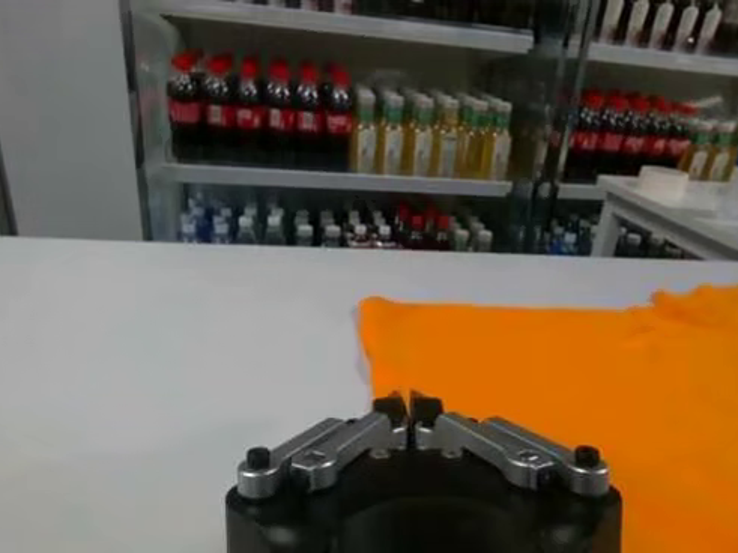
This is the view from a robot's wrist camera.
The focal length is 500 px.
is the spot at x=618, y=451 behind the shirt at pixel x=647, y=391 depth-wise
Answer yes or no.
No.
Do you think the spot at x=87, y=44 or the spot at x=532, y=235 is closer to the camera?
The spot at x=532, y=235.
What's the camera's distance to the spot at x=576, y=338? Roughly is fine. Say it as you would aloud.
Forty-two centimetres.
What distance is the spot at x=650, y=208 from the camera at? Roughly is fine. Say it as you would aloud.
One hundred one centimetres.
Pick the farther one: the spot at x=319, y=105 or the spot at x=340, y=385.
The spot at x=319, y=105.
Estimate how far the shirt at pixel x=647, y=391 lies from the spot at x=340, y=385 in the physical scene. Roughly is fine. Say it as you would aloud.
Twenty-three centimetres.
